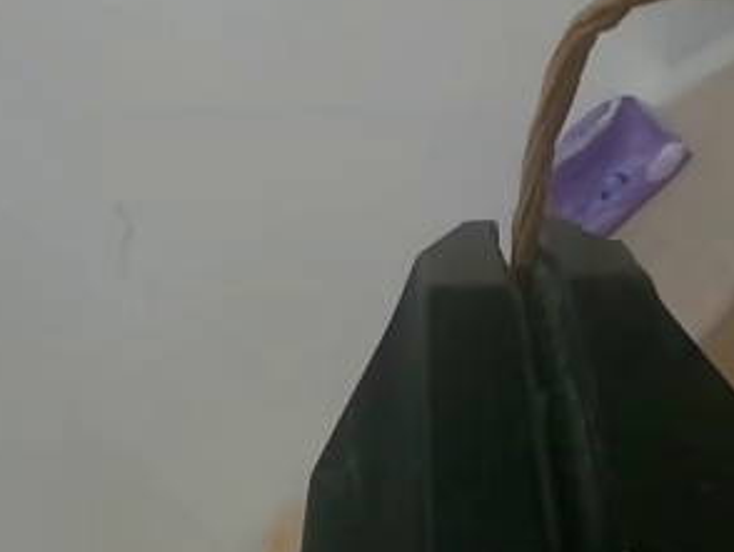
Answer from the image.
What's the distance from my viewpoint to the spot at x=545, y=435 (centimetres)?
Approximately 6.7 centimetres.
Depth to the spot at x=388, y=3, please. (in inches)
33.0 inches, roughly.
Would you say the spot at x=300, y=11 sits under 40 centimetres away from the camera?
no
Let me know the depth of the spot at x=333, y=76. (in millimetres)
The depth is 809 millimetres.
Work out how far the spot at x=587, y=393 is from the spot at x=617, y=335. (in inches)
Approximately 0.3 inches.
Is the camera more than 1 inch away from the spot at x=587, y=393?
yes
